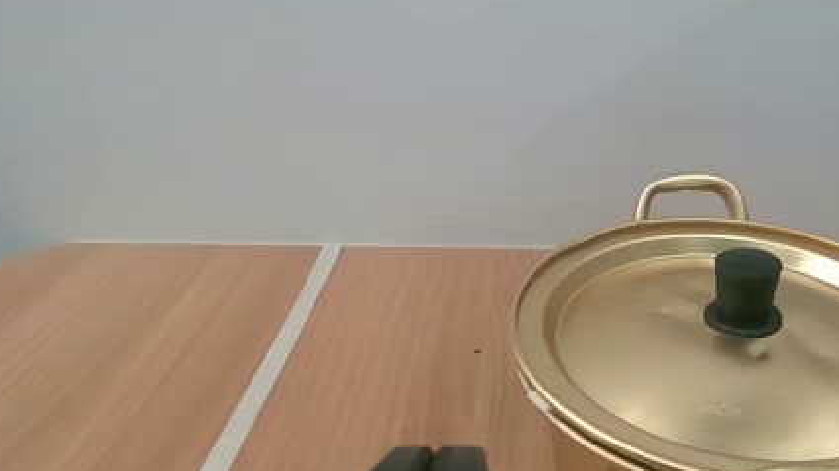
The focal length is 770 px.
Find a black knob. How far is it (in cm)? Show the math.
Position in the image: (743, 309)
Edge pixels: (743, 248), (743, 336)
Span in pixels = 336 - 248 = 88 px
Real span ≈ 3.2 cm
Distance = focal length × real span / span in pixels = 770 × 3.2 / 88 = 28.0 cm
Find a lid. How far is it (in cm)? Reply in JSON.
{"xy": [812, 354], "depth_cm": 26.3}
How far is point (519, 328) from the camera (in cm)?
28.0
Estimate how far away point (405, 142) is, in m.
0.467
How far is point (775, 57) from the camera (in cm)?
43.0
